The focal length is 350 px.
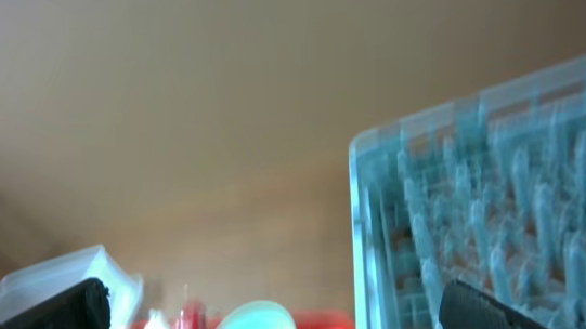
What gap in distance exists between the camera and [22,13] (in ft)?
1.89

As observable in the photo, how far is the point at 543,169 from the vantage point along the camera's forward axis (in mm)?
387

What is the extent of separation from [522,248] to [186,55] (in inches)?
21.33

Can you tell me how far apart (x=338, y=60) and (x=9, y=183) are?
865 mm

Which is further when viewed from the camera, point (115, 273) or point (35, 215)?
point (35, 215)

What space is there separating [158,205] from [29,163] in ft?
1.05

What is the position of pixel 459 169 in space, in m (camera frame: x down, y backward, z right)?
(0.006, -0.420, 0.195)

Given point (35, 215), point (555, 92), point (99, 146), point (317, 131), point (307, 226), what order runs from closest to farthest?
point (555, 92)
point (307, 226)
point (317, 131)
point (99, 146)
point (35, 215)

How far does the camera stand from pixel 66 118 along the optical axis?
700mm

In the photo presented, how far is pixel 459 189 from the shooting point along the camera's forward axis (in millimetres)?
422

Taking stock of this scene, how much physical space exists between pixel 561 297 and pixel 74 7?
0.74m

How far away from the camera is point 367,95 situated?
601 millimetres

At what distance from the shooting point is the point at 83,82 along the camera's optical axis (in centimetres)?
64.5

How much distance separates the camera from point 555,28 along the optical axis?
1.671ft

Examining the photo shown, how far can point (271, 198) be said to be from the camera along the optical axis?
25.60 inches

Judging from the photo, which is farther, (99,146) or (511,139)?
(99,146)

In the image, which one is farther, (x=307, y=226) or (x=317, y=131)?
(x=317, y=131)

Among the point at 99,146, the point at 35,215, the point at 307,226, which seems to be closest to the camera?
the point at 307,226

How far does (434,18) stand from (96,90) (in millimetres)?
599

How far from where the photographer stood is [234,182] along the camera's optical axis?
2.474 ft

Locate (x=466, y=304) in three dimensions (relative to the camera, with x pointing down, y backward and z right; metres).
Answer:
(0.034, -0.085, 0.041)

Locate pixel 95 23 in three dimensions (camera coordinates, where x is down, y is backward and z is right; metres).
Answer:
(-0.238, -0.572, -0.332)

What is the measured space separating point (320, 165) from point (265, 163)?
11.9 centimetres
